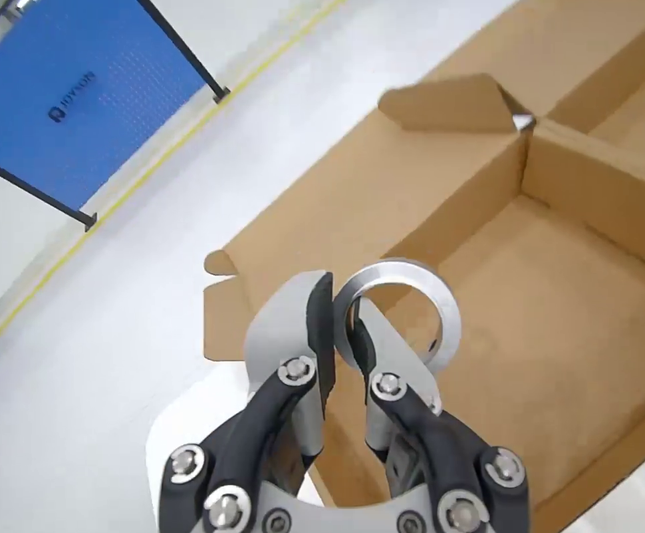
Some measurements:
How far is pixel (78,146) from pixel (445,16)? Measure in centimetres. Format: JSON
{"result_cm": 239.4}

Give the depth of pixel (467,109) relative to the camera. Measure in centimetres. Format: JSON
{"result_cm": 31.7}

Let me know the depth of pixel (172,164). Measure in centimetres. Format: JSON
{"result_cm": 227.2}

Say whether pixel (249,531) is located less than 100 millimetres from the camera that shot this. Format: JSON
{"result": true}

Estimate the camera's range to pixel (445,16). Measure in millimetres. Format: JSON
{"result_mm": 1722}

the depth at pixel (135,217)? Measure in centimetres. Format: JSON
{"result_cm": 215.3}

